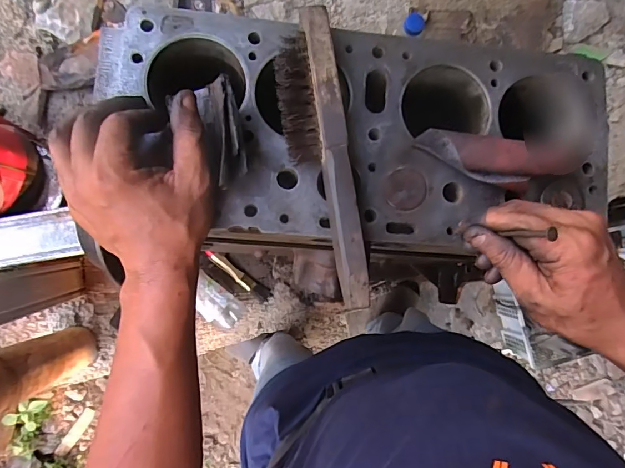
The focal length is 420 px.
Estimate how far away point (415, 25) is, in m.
0.668
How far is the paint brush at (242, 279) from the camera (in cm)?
85.0
